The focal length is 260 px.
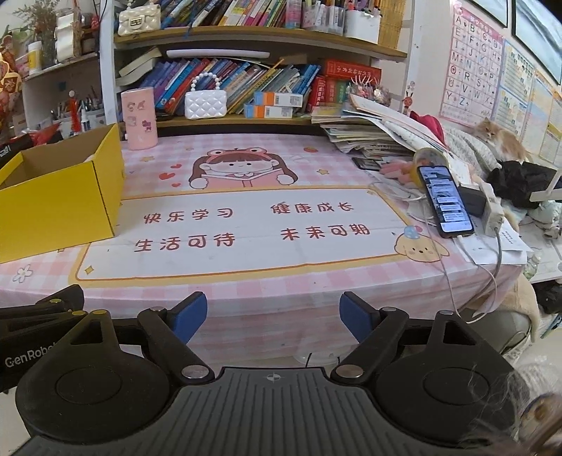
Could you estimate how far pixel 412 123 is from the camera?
2.050ft

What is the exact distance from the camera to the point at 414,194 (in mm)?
473

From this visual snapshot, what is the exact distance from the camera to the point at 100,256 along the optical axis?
0.291 meters

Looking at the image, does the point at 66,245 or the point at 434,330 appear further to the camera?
the point at 66,245

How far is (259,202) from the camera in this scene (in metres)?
0.416

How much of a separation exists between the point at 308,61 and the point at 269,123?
31.3 centimetres

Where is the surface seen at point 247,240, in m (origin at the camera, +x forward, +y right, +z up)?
(0.340, -0.033, -0.009)

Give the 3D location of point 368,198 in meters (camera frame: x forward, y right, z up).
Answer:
(0.459, 0.178, 0.065)

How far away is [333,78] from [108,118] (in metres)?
0.741

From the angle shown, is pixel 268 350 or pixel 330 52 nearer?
pixel 268 350

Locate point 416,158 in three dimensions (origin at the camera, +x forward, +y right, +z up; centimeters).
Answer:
(47.4, 30.2, 15.8)

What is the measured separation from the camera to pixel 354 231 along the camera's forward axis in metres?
0.372

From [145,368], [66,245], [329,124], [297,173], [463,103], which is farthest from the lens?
[463,103]

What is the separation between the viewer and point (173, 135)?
728 millimetres

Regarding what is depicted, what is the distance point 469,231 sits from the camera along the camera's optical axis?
1.196ft

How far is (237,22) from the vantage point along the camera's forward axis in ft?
1.921

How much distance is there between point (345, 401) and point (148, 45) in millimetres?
919

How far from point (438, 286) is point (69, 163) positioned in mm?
668

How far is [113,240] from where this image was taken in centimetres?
31.7

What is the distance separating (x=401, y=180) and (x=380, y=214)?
0.157 m

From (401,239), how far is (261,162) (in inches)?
13.01

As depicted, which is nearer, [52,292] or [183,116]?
[52,292]

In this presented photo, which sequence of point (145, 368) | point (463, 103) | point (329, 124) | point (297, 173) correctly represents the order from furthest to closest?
1. point (463, 103)
2. point (329, 124)
3. point (297, 173)
4. point (145, 368)
